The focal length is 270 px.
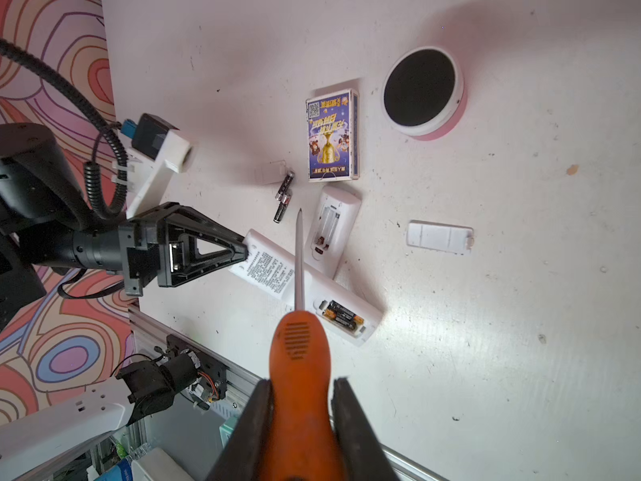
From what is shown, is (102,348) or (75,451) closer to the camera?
(75,451)

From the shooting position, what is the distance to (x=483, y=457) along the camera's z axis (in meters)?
0.29

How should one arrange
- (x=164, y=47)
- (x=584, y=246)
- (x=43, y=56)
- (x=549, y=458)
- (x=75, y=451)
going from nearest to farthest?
1. (x=584, y=246)
2. (x=549, y=458)
3. (x=75, y=451)
4. (x=164, y=47)
5. (x=43, y=56)

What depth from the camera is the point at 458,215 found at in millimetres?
271

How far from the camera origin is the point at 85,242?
0.23 m

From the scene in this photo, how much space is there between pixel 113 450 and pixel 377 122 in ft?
4.34

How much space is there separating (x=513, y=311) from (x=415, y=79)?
0.21m

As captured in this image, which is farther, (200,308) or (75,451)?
(200,308)

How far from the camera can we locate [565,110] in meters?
0.22

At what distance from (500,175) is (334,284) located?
18.2 cm

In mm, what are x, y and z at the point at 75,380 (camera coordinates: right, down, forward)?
(-612, 327, 633)

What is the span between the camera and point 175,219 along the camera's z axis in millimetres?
246

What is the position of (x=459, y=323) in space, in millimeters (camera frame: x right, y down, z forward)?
(141, 80, 286)

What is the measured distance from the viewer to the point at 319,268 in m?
0.34

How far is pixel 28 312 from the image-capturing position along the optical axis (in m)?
0.55

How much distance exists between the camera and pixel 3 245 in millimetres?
198

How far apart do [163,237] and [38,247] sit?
115mm

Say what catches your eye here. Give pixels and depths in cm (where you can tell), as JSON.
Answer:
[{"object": "long remote", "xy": [307, 287]}, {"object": "card box", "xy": [333, 135], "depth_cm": 30.4}, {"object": "white battery cover", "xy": [438, 237], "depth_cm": 28.2}, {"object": "screwdriver", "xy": [299, 346], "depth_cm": 9.4}, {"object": "seated batteries", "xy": [343, 319], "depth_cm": 30.1}]
